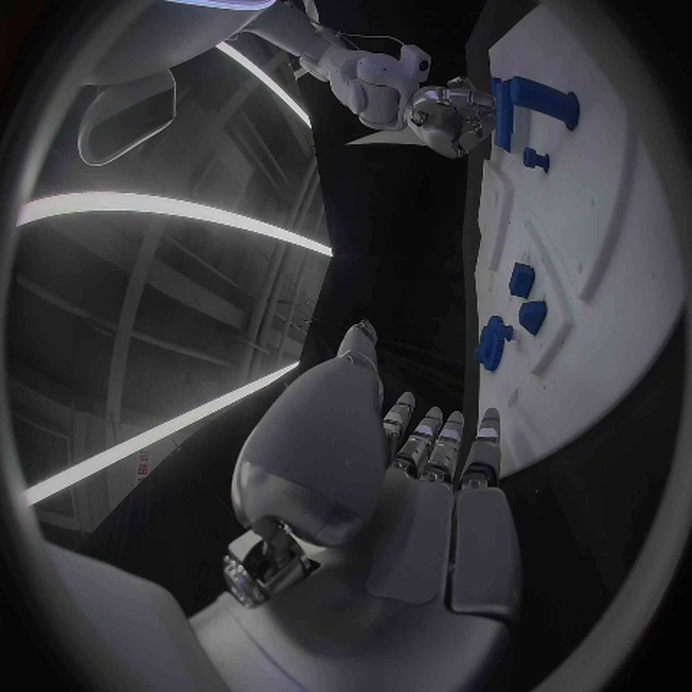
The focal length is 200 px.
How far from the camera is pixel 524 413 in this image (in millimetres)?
97
